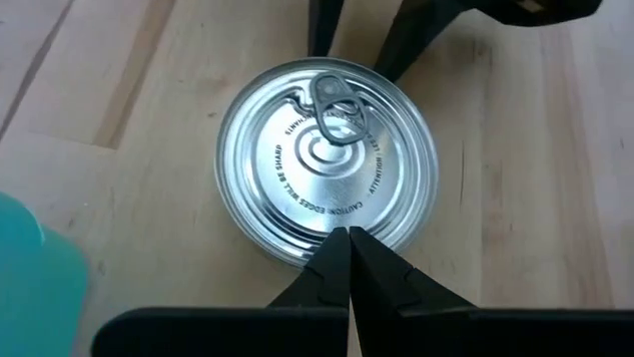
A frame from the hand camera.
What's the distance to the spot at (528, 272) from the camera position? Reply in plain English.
The distance from the camera to the spot at (528, 272) is 161 mm.
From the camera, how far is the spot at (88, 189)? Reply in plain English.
Looking through the camera, the spot at (88, 189) is about 133 mm away.
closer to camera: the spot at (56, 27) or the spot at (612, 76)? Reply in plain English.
Of the spot at (56, 27) and the spot at (612, 76), nearest the camera position is the spot at (56, 27).
